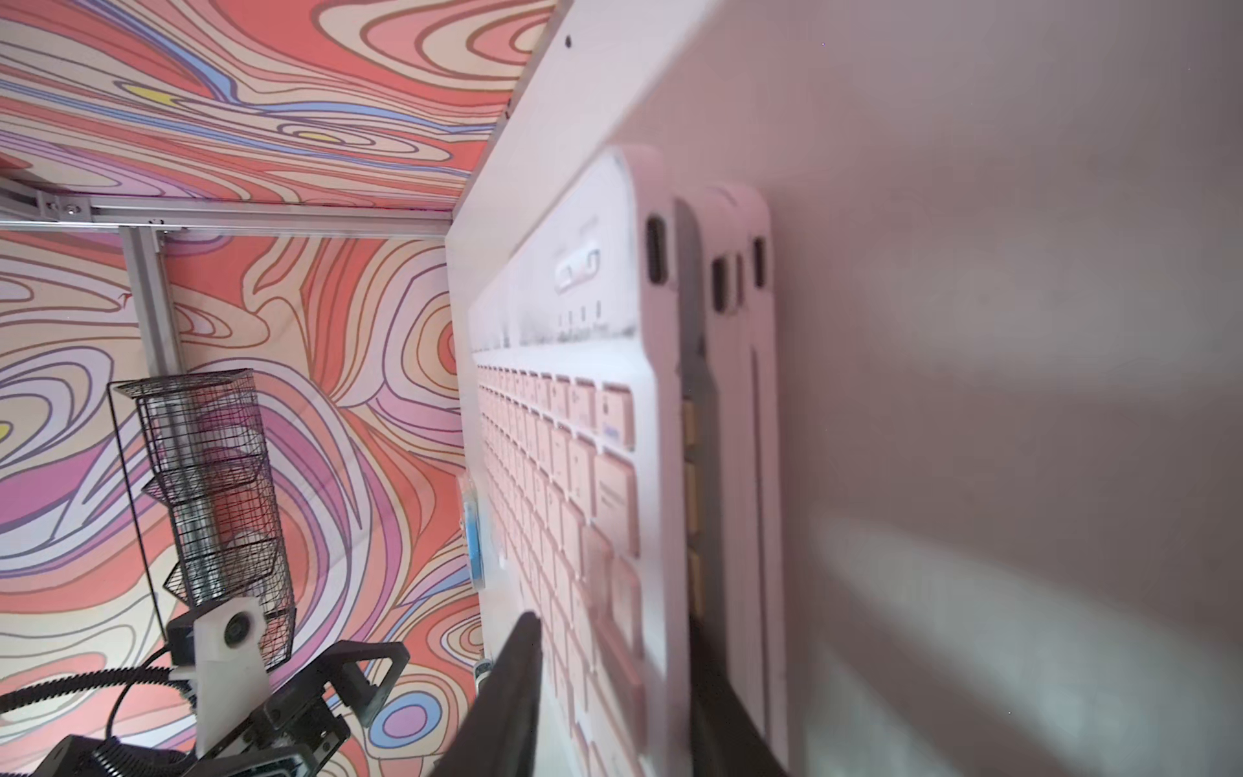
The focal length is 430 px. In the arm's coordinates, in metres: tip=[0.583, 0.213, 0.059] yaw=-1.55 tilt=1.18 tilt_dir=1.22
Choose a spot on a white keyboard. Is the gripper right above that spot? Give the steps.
White keyboard: pixel (597, 516)
Where the gripper would land: (604, 635)
Offset right in the picture ≈ -0.006 m
Offset up in the picture ≈ 0.023 m
Picture right, in the arm's axes = (cos(yaw), sin(yaw)) = (cos(-1.55), sin(-1.55)) = (0.021, -1.000)
Picture up, in the arm's axes = (-sin(yaw), cos(yaw)) = (1.000, 0.021)
Move = offset right · picture right + offset up · picture up = -0.006 · (0.021, -1.000) + 0.023 · (1.000, 0.021) = (0.023, 0.006) m
Goal = tip + move = (0.583, 0.213) + (0.023, 0.006) = (0.606, 0.219) m
Length of the move = √(0.023² + 0.006²) = 0.024 m
Lined up (within 0.02 m)? 0.024 ≥ 0.02, so no
